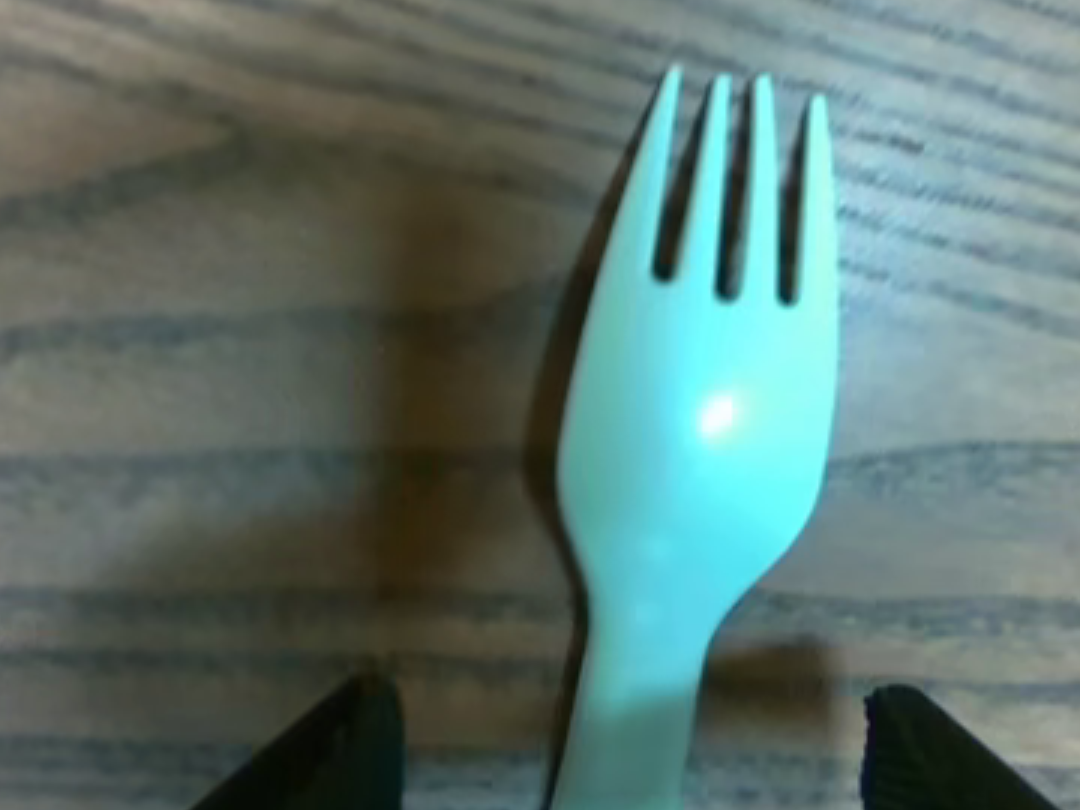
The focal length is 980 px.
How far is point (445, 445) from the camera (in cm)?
10.2
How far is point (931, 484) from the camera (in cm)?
10.8
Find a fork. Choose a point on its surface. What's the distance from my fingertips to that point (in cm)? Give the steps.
Where the fingertips would meet: at (630, 719), depth ~ 9.5 cm
Fork: at (691, 448), depth ~ 9.8 cm
Ahead = object depth - fingertip depth = 9.8 - 9.5 = 0.3 cm
Right of the fingertips ~ 0.6 cm
Down from the fingertips ~ -2.6 cm
Total distance = sqrt(ahead**2 + right**2 + down**2) = sqrt(0.3**2 + 0.6**2 + (-2.6)**2) = 2.7 cm
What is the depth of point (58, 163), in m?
0.10
